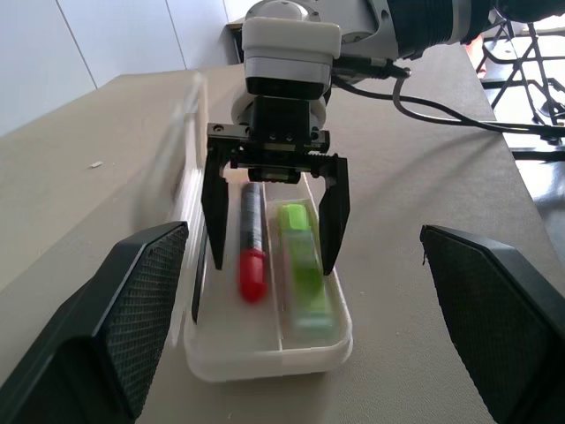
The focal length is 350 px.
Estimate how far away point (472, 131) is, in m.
0.378
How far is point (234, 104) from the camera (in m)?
0.227
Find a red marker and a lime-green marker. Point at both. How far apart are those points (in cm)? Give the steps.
Red marker: at (252, 255), depth ≈ 22.4 cm
Lime-green marker: at (309, 306), depth ≈ 19.8 cm
Gap in the image plane ≈ 4.4 cm
Depth gap = 22.4 − 19.8 = 2.6 cm
Distance = √(gap in the image plane² + depth gap²) = √(4.4² + 2.6²) = 5.1 cm
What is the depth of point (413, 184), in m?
0.310
